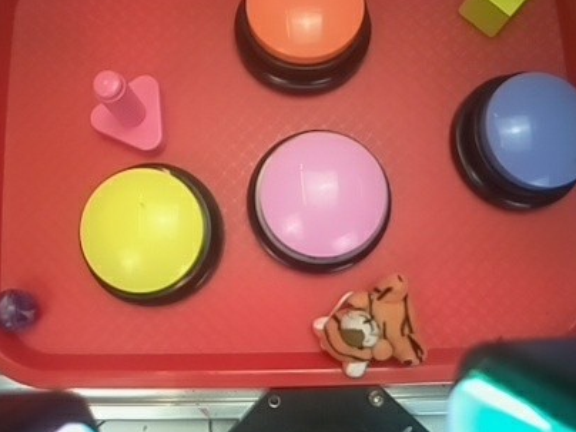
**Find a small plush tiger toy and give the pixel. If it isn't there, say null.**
(369, 325)

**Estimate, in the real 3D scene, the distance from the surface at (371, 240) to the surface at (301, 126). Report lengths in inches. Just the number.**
3.5

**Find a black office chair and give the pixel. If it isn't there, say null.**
null

